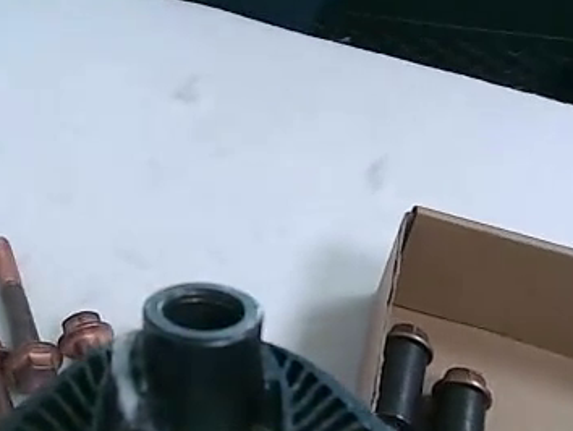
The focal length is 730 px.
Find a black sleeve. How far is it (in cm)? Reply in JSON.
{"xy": [201, 415], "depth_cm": 11.4}
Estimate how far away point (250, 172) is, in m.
0.382
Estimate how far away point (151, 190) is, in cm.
35.9
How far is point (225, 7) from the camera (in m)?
0.536
